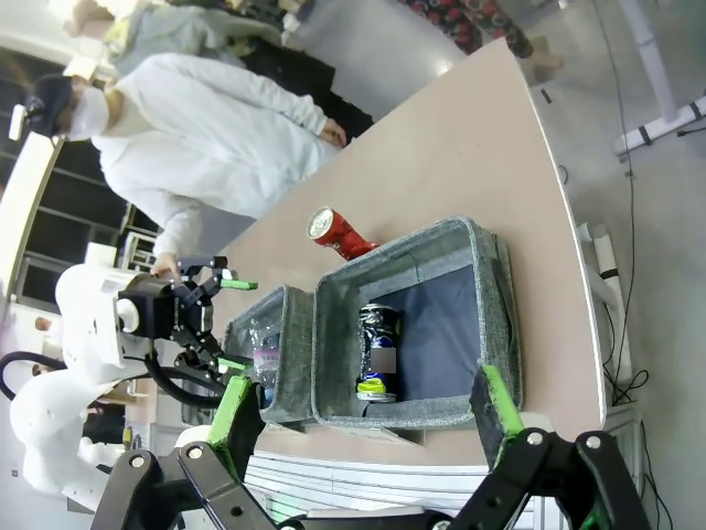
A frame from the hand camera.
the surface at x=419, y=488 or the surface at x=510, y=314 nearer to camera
The surface at x=510, y=314
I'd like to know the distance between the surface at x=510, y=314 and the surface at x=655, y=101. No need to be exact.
49 in
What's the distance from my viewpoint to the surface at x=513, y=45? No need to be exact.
52 in
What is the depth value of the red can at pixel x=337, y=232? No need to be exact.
22 in
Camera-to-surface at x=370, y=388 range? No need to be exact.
20 in
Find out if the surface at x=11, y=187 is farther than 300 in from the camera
No
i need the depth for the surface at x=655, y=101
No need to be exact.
40 in
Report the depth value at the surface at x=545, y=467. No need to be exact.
3 in
